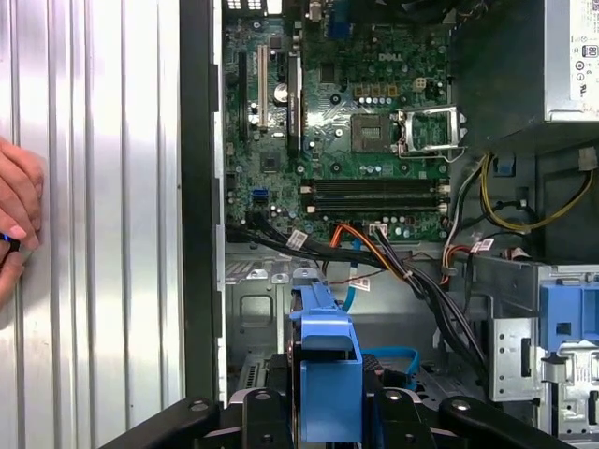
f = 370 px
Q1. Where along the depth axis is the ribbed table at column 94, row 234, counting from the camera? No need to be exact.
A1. 415 mm

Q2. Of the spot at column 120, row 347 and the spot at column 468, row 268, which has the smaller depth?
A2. The spot at column 468, row 268

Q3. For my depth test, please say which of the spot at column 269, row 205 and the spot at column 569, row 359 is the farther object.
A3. The spot at column 269, row 205

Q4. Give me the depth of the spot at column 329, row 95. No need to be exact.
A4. 404 mm

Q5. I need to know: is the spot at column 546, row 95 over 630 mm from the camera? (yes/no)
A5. No

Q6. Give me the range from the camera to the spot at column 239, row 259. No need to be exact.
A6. 411 mm

